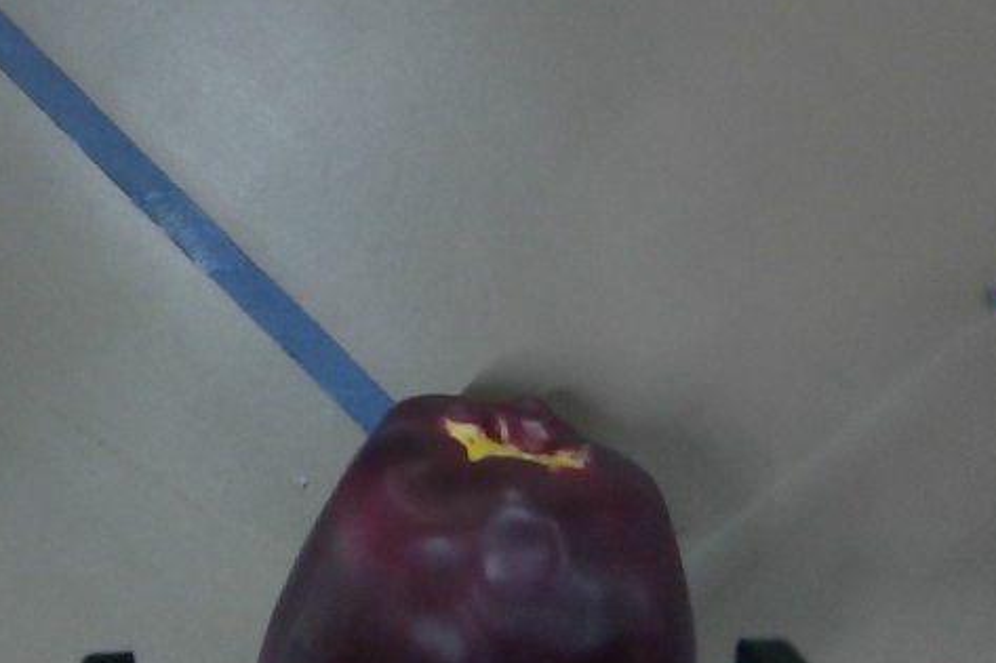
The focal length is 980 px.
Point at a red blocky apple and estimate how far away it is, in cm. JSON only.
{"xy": [476, 657], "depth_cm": 14.8}
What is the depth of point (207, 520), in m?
0.227
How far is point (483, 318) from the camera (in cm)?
20.2
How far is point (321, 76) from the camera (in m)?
0.202
